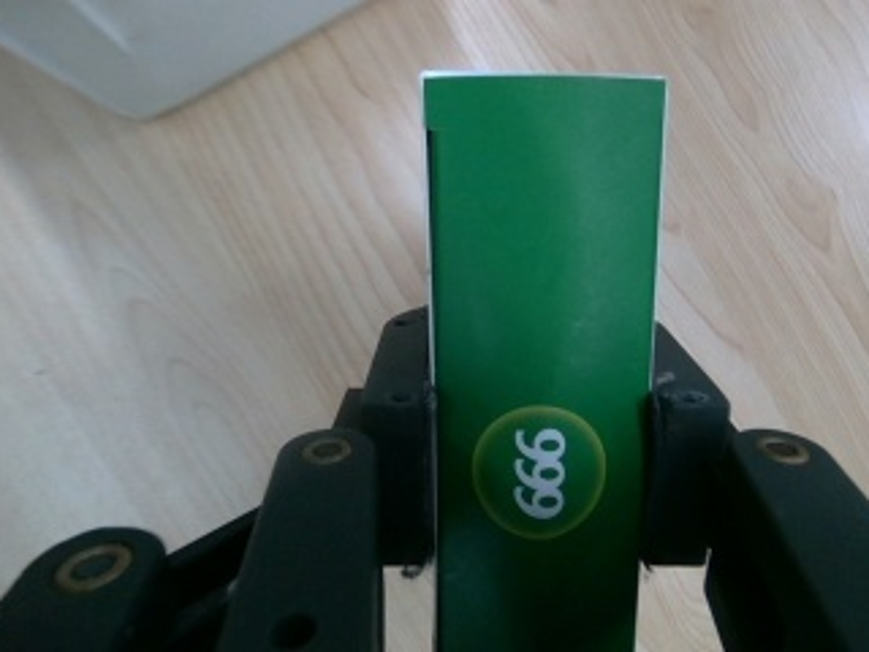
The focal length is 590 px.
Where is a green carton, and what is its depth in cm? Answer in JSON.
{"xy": [547, 142], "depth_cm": 7.4}
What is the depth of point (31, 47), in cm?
22.6
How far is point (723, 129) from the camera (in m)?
0.272
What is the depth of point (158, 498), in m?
0.252
